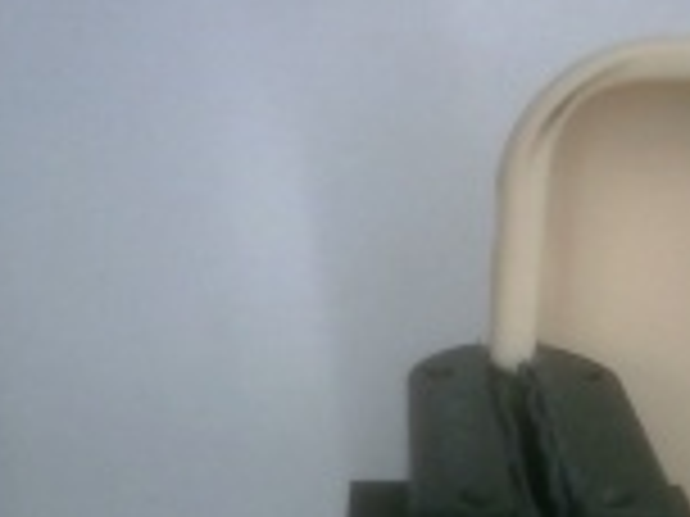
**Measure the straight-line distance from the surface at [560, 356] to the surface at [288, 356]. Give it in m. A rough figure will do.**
The estimated distance from the surface at [288, 356] to the surface at [560, 356] is 0.06 m.

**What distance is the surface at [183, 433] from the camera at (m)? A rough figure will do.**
In this image, the depth of the surface at [183, 433] is roughly 0.16 m.

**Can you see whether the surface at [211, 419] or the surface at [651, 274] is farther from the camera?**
Between the surface at [211, 419] and the surface at [651, 274], the one lying at greater depth is the surface at [211, 419].

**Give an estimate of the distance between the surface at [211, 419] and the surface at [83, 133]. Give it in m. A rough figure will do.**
The actual distance between the surface at [211, 419] and the surface at [83, 133] is close to 0.06 m.

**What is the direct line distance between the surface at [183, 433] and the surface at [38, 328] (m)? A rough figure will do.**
The segment joining the surface at [183, 433] and the surface at [38, 328] has a length of 0.03 m.

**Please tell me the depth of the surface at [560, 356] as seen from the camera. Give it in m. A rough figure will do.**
Judging by eye, the surface at [560, 356] is 0.12 m from the camera.

